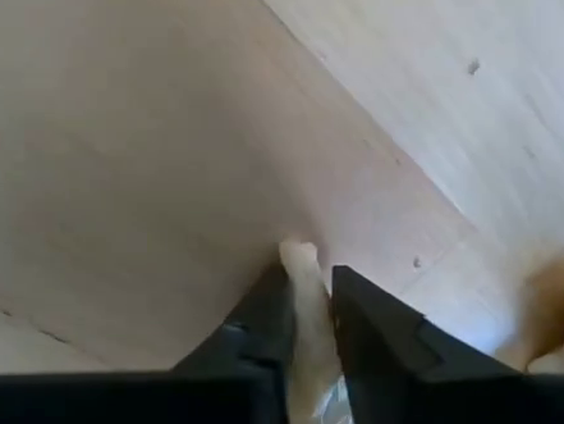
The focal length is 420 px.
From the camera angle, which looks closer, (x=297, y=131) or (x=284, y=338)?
(x=284, y=338)

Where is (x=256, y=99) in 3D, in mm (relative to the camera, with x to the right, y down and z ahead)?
(-6, -25, 93)

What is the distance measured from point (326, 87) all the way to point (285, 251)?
41mm

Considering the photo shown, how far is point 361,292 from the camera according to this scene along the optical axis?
8.6 cm

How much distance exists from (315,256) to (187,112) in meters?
0.047

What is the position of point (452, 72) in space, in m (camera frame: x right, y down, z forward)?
(0.039, -0.032, 0.098)

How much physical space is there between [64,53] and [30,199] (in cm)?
3.4

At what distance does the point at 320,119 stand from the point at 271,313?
0.151 feet

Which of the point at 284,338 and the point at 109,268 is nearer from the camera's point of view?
the point at 284,338

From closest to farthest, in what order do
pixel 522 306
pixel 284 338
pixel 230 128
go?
pixel 284 338 → pixel 230 128 → pixel 522 306

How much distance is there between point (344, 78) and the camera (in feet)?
0.310

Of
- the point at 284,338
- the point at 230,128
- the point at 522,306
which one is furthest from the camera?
the point at 522,306

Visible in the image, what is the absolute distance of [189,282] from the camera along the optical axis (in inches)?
4.25

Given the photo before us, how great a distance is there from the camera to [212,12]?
0.085 m

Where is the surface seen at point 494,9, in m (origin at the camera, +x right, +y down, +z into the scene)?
(0.047, -0.045, 0.094)

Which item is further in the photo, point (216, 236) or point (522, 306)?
point (522, 306)

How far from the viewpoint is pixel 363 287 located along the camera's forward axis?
9.0 centimetres

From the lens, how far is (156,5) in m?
0.083

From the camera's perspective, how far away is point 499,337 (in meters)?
0.133

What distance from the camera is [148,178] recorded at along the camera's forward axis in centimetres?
9.6

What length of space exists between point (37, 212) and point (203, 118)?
0.045m

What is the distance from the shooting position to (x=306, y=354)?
9.8 centimetres

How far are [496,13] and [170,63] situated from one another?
2.87 inches
